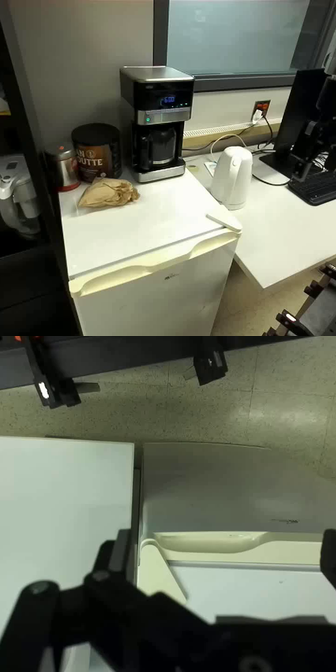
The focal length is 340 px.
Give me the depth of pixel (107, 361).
Roughly 45.7 centimeters from the viewpoint.

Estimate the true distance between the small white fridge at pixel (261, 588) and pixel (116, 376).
They're about 108.3 centimeters apart.

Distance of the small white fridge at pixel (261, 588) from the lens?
The camera is 54.1 centimeters from the small white fridge at pixel (261, 588).

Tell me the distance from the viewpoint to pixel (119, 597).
Maybe 10.4 centimeters.

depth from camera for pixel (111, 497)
Maybe 64.1 centimeters.

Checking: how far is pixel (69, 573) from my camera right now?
Roughly 69.4 centimeters.

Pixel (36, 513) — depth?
64.8 centimeters or so.

